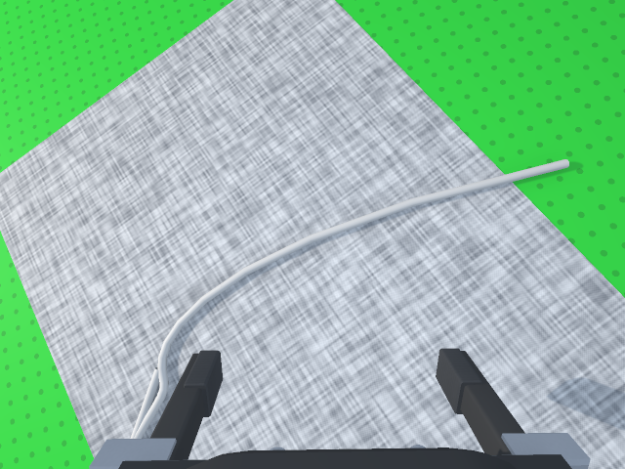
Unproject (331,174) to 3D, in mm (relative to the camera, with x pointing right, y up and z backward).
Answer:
(14, 46, -245)

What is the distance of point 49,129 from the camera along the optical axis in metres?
0.298

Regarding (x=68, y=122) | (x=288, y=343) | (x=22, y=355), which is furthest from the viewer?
(x=68, y=122)

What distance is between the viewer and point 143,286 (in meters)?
0.251

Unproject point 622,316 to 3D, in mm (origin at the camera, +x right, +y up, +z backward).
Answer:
(190, -50, -197)

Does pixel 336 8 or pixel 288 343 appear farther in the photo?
pixel 336 8

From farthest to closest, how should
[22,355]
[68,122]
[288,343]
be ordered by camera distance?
[68,122]
[22,355]
[288,343]

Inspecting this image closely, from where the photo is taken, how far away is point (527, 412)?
0.638 feet

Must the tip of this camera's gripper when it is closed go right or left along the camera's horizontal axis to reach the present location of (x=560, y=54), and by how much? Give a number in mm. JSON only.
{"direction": "right", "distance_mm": 174}

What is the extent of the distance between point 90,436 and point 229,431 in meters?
0.107

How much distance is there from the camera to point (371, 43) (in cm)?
26.2

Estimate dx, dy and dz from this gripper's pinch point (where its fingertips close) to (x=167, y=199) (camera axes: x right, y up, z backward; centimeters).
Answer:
(-12.6, 8.3, -12.8)

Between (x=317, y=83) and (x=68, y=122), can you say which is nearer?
(x=317, y=83)

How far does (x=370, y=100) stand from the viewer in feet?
0.827

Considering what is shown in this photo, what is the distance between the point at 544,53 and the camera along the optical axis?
23.8cm

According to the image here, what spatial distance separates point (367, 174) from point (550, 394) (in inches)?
7.11

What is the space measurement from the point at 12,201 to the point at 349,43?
1.068ft

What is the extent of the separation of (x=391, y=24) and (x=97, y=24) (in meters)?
0.281

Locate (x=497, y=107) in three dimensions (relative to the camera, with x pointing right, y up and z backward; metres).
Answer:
(0.135, 0.092, -0.235)

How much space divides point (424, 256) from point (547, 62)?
171 millimetres

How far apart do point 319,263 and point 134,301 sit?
148mm

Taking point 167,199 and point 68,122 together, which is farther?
point 68,122

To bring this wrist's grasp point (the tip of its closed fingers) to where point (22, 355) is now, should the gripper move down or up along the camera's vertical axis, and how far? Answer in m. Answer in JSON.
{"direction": "down", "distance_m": 0.042}

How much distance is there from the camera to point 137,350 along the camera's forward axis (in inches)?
9.51

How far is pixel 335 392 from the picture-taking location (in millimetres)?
214

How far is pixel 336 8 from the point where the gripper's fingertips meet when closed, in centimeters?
28.4

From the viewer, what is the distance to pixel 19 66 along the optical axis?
32.0cm
